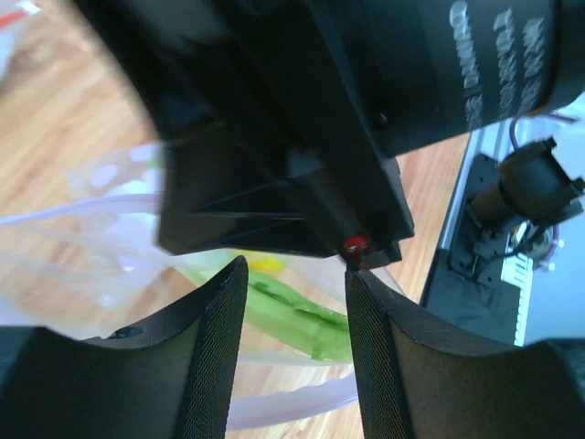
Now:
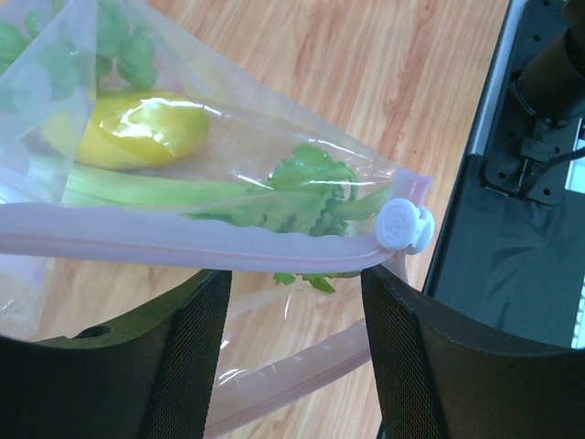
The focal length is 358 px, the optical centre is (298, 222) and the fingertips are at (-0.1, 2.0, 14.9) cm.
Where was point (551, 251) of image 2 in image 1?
[493, 320]
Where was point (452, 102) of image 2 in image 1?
[429, 212]
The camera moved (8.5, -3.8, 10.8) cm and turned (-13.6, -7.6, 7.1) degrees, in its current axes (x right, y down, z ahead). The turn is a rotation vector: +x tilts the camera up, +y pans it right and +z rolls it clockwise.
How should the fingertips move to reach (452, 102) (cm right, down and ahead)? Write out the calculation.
Same point in image 1: (429, 212)
Lens distortion: small
Corrected for the turn = (429, 212) rotated by (13.6, 7.6, -7.1) degrees = (485, 100)
Disparity in x = 485 - 452 = 33 px
Pixels from centre = 485 - 298 = 187 px
Depth = (focal length * move right - pixels from centre * move ahead) / disparity = (358 * 8.5 - 187 * 10.8) / 33 = (3043 - 2019.6) / 33 = 1023.4 / 33 = 31.0 cm
Right of the camera = (x - centre x) * depth / focal length = (452 - 298) * 31.0 / 358 = 13.3 cm
Down from the camera = (y - centre y) * depth / focal length = (102 - 222) * 31.0 / 358 = -10.4 cm
From the fingertips = (right, down, depth) - fingertips = (13.3, -10.4, 31.0) - (-0.1, 2.0, 14.9) = (13.4, -12.4, 16.1) cm
Would closing now pinch that exact spot? no
